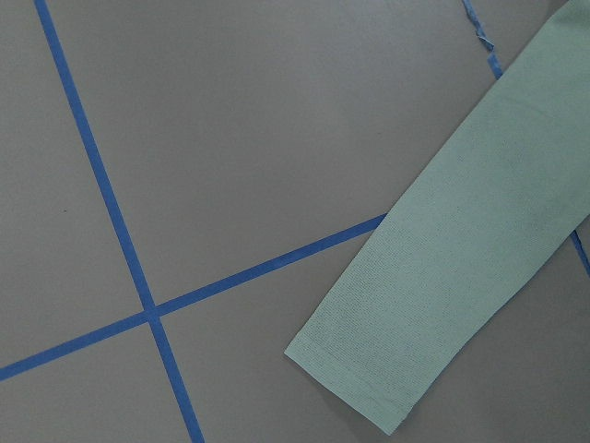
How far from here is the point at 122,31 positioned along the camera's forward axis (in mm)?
405

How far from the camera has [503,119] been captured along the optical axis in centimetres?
42.9

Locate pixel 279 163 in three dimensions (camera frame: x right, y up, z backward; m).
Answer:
(-0.015, 0.056, -0.402)

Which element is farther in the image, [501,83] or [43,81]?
[501,83]

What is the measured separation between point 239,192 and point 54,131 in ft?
0.573

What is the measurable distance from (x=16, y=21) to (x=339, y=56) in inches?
12.06

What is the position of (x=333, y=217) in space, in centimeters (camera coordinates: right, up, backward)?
(3.5, 0.6, -40.0)

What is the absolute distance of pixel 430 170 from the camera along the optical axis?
41.3 cm

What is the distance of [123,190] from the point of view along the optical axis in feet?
1.264

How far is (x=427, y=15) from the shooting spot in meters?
0.438

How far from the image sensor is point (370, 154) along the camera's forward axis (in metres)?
0.412

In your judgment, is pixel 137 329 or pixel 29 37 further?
pixel 29 37

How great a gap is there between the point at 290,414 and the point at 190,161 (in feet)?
0.797

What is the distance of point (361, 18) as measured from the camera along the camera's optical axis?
431 mm

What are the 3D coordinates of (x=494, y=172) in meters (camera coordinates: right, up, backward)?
(0.194, 0.051, -0.419)

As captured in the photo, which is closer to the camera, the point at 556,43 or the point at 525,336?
the point at 525,336

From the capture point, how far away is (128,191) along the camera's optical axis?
386mm

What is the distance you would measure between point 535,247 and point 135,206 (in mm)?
376

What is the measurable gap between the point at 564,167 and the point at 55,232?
19.14 inches

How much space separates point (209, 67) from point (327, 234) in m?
0.194

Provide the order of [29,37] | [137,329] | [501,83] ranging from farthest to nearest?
[501,83] → [29,37] → [137,329]

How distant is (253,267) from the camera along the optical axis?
0.387 meters

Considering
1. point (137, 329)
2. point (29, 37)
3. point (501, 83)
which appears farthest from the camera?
point (501, 83)
